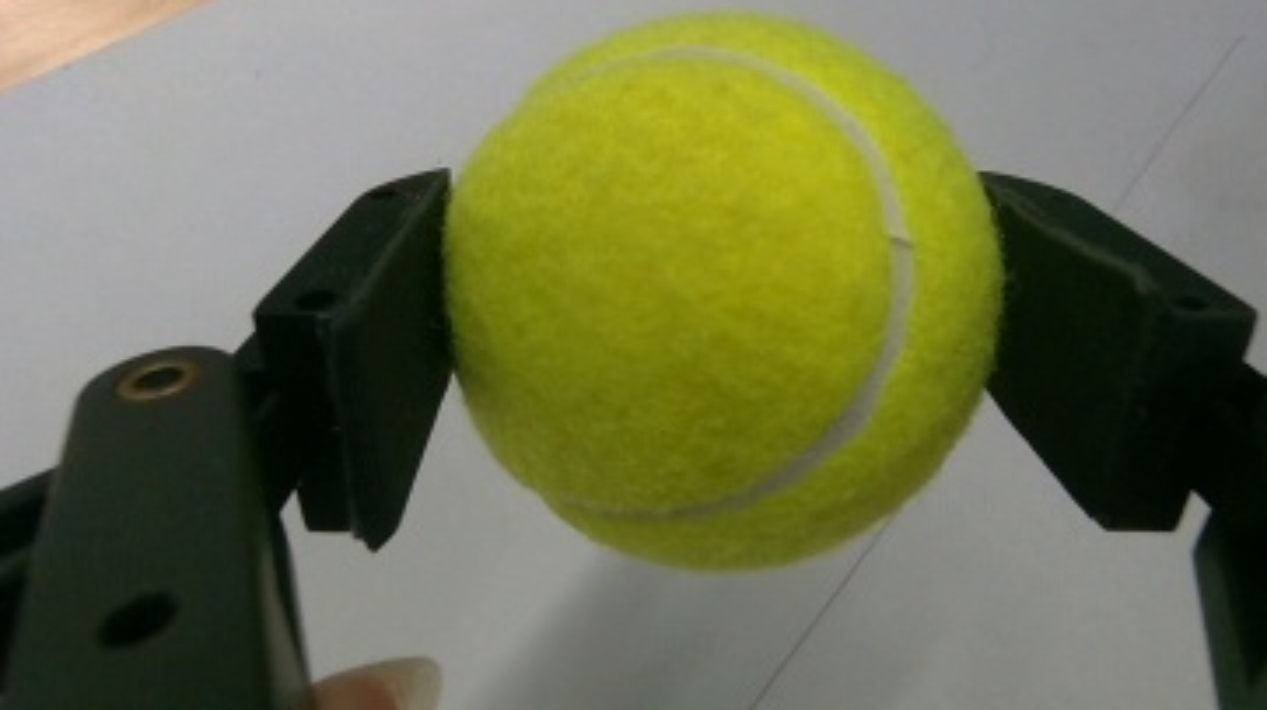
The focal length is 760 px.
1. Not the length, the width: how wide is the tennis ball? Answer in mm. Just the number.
67
